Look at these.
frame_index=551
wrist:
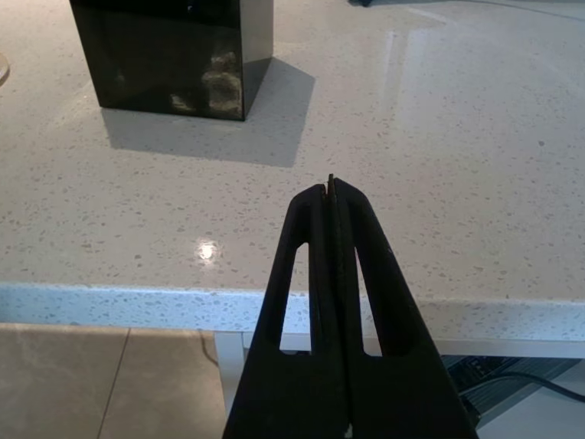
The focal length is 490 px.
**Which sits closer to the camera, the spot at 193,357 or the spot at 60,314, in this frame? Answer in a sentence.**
When the spot at 193,357 and the spot at 60,314 are compared by distance to the camera, the closer is the spot at 60,314.

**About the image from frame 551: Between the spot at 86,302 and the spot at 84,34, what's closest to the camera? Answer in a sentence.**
Between the spot at 86,302 and the spot at 84,34, the lens is nearest to the spot at 86,302.

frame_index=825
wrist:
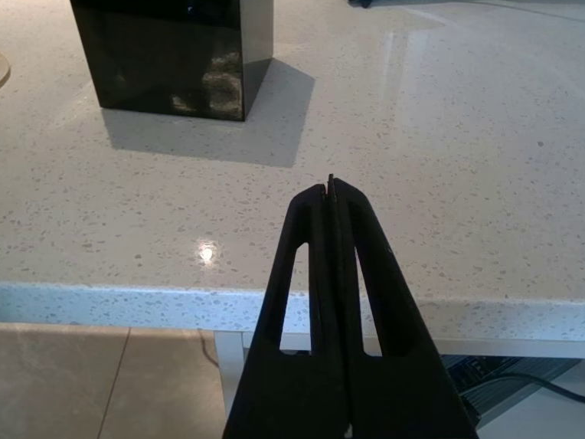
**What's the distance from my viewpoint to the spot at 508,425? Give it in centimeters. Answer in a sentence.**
The distance between the lens and the spot at 508,425 is 109.4 cm.

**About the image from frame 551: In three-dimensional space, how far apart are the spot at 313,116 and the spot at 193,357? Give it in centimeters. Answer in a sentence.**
A string stretched from the spot at 313,116 to the spot at 193,357 would measure 92.7 cm.

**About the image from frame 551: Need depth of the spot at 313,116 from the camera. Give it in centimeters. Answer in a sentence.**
Relative to the camera, the spot at 313,116 sits at a depth of 39.7 cm.

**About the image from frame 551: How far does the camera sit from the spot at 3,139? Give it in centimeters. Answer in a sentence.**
The spot at 3,139 appears at a camera distance of 37.6 cm.

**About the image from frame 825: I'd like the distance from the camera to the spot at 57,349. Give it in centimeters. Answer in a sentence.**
The spot at 57,349 has a depth from the camera of 119.0 cm.

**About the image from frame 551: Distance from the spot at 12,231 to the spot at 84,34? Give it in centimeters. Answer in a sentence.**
The spot at 84,34 and the spot at 12,231 sit about 15.8 cm from each other.

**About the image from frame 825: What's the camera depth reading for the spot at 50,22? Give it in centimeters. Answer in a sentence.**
The spot at 50,22 sits 54.6 cm from the camera.

